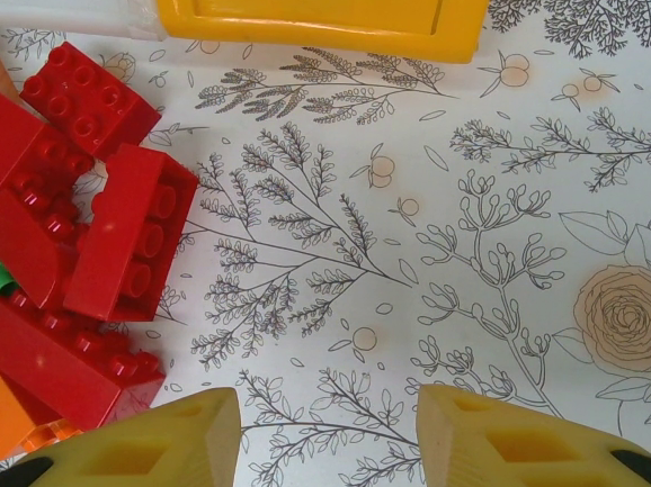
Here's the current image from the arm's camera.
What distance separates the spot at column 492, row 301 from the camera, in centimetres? 16.7 centimetres
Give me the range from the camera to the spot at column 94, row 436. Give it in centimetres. 7.0 centimetres
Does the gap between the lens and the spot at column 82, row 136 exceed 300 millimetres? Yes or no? No
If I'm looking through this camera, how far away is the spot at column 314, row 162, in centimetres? 18.5 centimetres
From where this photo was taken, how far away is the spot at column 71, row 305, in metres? 0.153 metres
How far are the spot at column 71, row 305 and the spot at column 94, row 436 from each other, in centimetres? 9.9 centimetres
